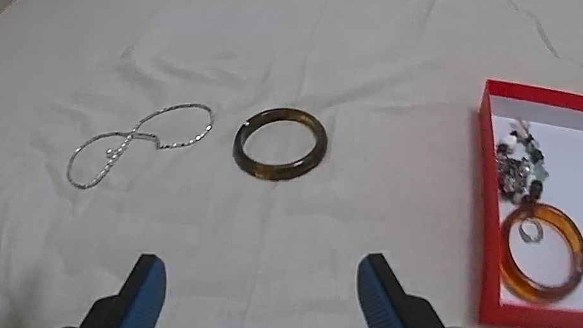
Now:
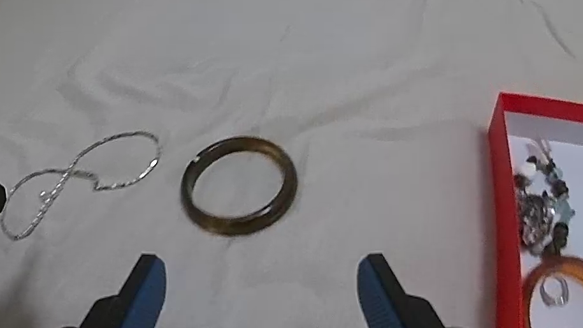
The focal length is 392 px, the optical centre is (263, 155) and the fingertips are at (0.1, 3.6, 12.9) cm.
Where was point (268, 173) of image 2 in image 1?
[304, 134]
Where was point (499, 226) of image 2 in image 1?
[485, 185]
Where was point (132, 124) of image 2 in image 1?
[187, 97]
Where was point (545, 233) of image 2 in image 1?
[522, 186]
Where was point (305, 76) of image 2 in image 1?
[331, 65]
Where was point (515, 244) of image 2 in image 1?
[497, 196]
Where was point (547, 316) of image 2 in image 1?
[524, 250]
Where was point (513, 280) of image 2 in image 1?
[496, 225]
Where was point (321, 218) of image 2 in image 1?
[343, 170]
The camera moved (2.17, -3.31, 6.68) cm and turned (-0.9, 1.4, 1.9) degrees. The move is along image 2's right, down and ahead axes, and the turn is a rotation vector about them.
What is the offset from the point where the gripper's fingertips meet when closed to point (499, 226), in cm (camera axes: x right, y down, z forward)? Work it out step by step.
Same point in image 1: (485, 185)
Lens distortion: too large to triangulate
Depth ≈ 19.5 cm
Right of the camera ≈ 13.8 cm
Down from the camera ≈ 4.1 cm
Offset = (right, down, depth) - fingertips = (13.8, 4.1, 19.5) - (0.1, 3.6, 12.9) = (13.7, 0.5, 6.6) cm
Between the fingers? no
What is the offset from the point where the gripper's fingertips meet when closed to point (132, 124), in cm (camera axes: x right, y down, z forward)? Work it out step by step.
Same point in image 1: (187, 97)
Lens distortion: too large to triangulate
Depth ≈ 30.9 cm
Right of the camera ≈ -10.7 cm
Down from the camera ≈ -2.6 cm
Offset = (right, down, depth) - fingertips = (-10.7, -2.6, 30.9) - (0.1, 3.6, 12.9) = (-10.8, -6.2, 18.0) cm
Between the fingers? no
